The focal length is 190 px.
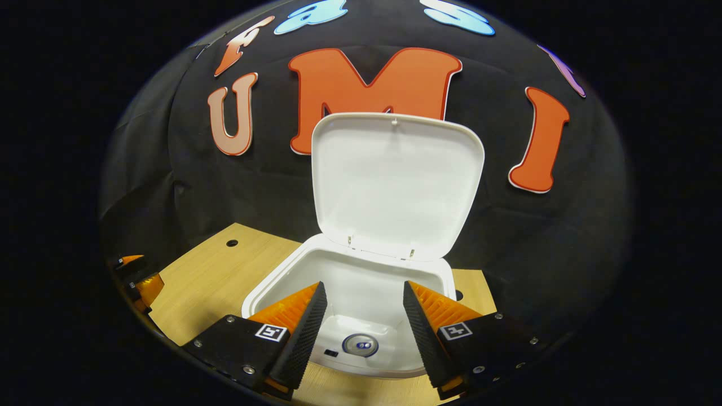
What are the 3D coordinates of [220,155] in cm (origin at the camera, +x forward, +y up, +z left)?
(45.8, 20.2, 48.7)

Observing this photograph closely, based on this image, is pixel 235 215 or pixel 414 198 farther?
pixel 235 215

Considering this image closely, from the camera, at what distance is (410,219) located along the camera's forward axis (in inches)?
7.80

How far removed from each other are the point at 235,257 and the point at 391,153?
0.624 m

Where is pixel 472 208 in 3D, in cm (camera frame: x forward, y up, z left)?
(36.4, -0.3, -25.4)

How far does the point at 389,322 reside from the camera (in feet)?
0.999

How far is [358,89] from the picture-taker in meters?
0.263

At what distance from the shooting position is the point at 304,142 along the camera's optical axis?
0.361m

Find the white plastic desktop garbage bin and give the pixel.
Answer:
(282, 276)

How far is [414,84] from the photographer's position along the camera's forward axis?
9.27 inches

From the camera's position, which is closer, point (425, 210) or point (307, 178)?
point (425, 210)

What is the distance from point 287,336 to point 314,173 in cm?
18.3

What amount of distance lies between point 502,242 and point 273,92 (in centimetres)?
73.5

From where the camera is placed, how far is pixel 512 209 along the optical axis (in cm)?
32.8

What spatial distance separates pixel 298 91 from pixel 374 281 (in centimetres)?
43.6

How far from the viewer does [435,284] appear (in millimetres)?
201

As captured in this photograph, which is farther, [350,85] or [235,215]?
[235,215]

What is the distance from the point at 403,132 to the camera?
0.511 feet

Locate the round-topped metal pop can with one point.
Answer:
(360, 345)
